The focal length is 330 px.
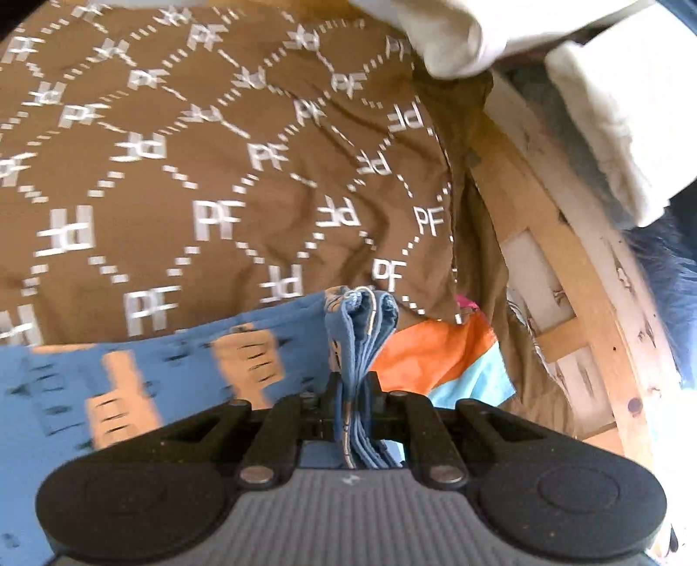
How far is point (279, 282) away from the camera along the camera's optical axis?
23.6 cm

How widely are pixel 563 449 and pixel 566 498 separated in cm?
1.8

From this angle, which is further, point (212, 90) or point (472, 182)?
point (472, 182)

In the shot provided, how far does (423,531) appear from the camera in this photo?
0.154ft

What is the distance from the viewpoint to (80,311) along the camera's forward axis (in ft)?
0.44

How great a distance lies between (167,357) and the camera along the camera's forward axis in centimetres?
17.0

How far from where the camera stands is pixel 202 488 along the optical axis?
5.4 centimetres

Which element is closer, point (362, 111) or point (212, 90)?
point (212, 90)

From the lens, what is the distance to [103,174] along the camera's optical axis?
141 millimetres

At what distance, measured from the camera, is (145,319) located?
0.546ft

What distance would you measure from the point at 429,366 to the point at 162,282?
0.22 meters

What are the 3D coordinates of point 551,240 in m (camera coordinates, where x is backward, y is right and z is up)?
(-0.390, 0.278, 0.088)

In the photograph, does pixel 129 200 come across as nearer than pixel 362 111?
Yes

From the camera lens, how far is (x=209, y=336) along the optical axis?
19.3 centimetres

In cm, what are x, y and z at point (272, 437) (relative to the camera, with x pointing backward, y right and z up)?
(-7.3, -2.0, -3.3)

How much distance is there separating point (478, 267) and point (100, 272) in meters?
0.34

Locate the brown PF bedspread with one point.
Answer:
(227, 174)

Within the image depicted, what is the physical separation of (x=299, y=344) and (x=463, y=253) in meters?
0.21
